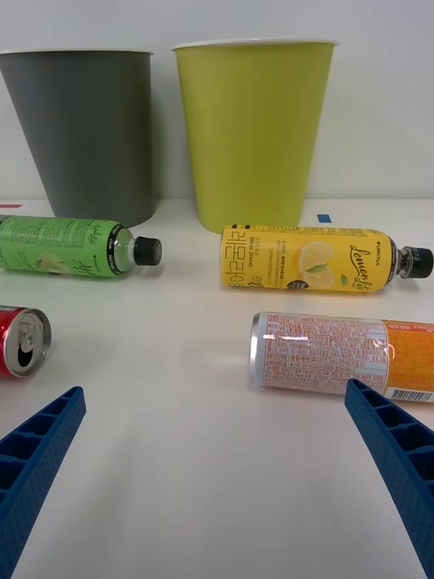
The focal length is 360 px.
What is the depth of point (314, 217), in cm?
56.5
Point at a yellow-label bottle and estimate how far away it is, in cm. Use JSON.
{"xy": [250, 256], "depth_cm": 34.5}
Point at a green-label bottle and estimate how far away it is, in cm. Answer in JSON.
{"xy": [101, 248], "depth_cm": 37.1}
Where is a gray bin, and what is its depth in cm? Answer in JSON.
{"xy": [88, 131], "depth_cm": 44.8}
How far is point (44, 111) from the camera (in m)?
0.431
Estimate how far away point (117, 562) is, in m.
0.169
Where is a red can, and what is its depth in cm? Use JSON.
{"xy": [24, 340], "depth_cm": 26.6}
